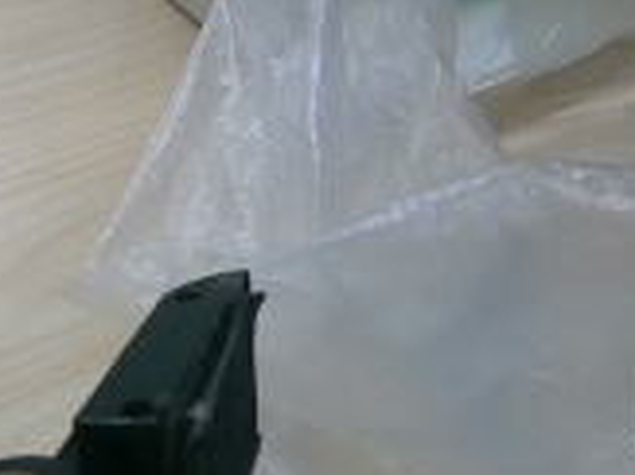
**Question:** Which object lies further away from the lens, the spot at pixel (255,25) or the spot at pixel (227,453)?
**Answer:** The spot at pixel (255,25).

**Question:** Does the spot at pixel (212,379) sit beyond the 170 mm mark from the camera? (yes/no)
**Answer:** No.

**Question:** Is the spot at pixel (298,68) more distant from the camera than 300 mm? (yes/no)
**Answer:** No.

**Question:** Tell me how far it is between the spot at pixel (255,25) and the spot at pixel (227,453).
**Answer:** Approx. 115 mm.

**Question:** Quick one: depth of the spot at pixel (375,184)?
**Answer:** Approx. 177 mm.

**Question:** Relative to the spot at pixel (255,134), how far back does the spot at pixel (13,426) sit?
**Answer:** Approx. 48 mm.

**Question:** how far is the spot at pixel (212,379) from the spot at pixel (13,426) in real life
**Answer:** Approx. 155 mm.

